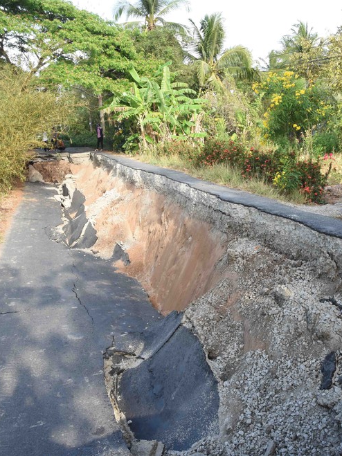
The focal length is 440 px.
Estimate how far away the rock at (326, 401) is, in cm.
321.4
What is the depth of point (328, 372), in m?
3.54
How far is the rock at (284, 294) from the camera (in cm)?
453.1
